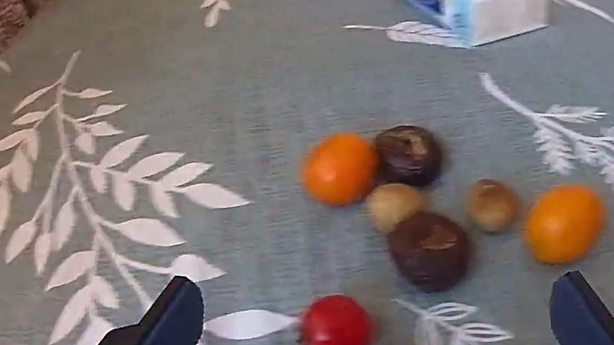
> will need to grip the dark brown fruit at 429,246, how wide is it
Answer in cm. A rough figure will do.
4 cm
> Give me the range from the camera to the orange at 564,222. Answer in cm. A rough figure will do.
21 cm
